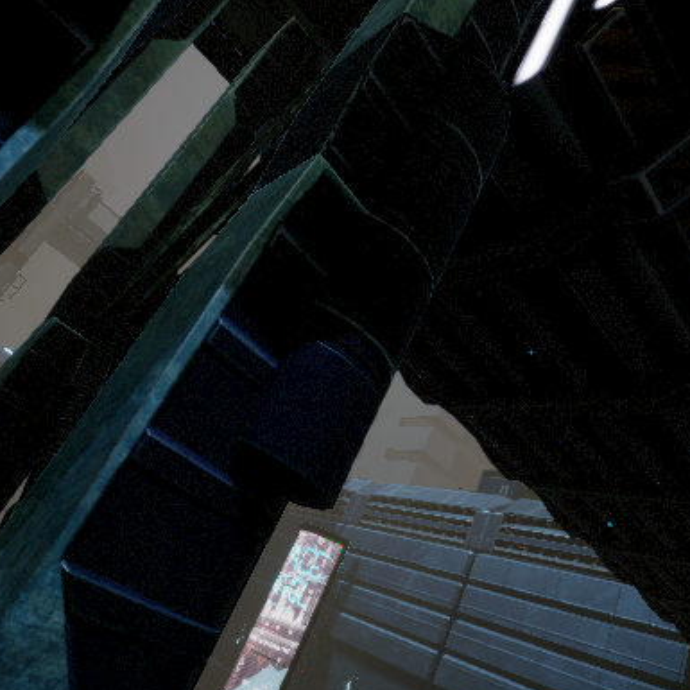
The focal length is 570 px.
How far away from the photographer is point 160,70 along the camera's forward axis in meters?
3.92

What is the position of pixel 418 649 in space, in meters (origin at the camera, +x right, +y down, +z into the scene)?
(2.00, 8.31, 14.96)

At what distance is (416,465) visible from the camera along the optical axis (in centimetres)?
4123

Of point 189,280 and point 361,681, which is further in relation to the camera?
point 361,681

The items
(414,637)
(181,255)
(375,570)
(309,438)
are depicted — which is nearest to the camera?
(309,438)

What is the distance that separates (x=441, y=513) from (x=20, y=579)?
59.7 feet

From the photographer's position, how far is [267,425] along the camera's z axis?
114cm

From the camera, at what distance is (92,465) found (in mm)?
994

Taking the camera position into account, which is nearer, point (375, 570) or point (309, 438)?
point (309, 438)

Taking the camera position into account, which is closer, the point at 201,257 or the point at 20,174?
the point at 20,174

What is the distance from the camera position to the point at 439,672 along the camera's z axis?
14.1m

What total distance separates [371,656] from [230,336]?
17.4 m

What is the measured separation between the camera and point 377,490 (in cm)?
2185

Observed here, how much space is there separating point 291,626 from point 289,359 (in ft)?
67.5

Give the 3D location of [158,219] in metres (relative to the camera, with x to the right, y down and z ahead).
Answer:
(-1.19, -0.79, 3.80)

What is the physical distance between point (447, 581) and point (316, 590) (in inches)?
217

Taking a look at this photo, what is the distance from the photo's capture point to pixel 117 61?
1.28 metres

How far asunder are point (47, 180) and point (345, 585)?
17.5 meters

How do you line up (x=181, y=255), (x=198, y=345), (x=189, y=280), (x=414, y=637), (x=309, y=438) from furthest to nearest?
1. (x=414, y=637)
2. (x=181, y=255)
3. (x=189, y=280)
4. (x=309, y=438)
5. (x=198, y=345)

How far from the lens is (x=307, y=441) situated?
117 cm

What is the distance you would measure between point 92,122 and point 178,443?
3208 millimetres

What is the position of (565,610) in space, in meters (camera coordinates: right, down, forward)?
(5.29, 6.38, 13.08)

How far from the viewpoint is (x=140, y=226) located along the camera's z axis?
3.72 meters
